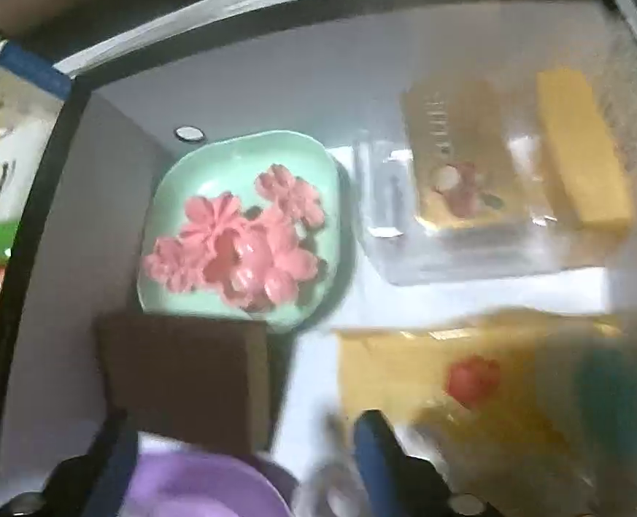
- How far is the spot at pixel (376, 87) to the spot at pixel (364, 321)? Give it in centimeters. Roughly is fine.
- Best guess: 12 centimeters.
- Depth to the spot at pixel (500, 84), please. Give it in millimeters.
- 196 millimeters or so.
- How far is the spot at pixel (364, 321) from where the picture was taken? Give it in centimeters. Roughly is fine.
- About 24 centimeters from the camera.
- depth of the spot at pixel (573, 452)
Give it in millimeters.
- Somewhere near 157 millimeters.
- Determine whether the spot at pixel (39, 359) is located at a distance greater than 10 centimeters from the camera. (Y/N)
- Y
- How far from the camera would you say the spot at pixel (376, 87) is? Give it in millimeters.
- 226 millimeters.
